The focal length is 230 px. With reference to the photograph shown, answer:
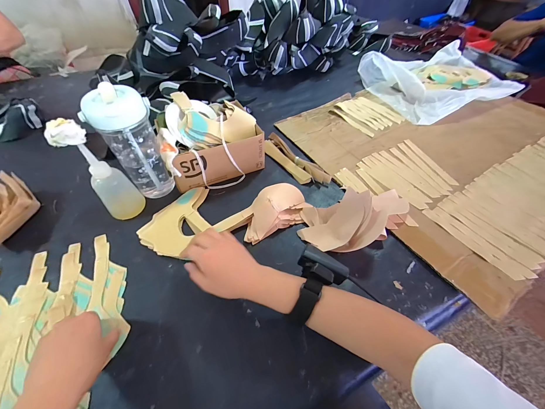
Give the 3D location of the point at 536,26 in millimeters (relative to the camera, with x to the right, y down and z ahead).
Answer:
(1157, -781, 1005)

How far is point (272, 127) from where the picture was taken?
679 mm

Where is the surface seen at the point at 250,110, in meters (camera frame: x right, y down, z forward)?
(-0.068, -0.296, 0.725)

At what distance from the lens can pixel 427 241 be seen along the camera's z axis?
429 millimetres

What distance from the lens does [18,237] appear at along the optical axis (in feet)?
1.456

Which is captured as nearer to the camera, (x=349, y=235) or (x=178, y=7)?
(x=349, y=235)

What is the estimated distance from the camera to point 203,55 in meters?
0.761

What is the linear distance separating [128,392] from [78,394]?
3.27 inches

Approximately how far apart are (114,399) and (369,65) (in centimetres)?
109.8

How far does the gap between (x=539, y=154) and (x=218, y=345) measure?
84.3cm

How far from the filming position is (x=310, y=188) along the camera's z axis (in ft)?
1.720

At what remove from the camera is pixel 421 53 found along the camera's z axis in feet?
3.674

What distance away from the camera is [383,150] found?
59.8cm

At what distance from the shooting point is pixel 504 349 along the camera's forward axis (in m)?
0.995

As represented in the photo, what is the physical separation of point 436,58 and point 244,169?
90.8 cm

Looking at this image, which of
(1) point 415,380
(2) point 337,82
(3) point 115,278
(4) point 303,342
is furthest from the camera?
(2) point 337,82

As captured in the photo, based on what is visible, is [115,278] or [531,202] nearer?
[115,278]

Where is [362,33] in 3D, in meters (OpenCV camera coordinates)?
(0.393, -0.742, 0.995)

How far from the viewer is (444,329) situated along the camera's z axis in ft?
3.391

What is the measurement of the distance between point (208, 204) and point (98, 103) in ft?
0.813

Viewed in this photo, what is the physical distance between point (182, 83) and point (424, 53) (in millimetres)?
1179

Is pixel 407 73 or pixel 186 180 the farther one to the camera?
pixel 407 73

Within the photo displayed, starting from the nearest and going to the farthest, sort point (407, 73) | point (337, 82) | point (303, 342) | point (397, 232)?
point (303, 342)
point (397, 232)
point (407, 73)
point (337, 82)
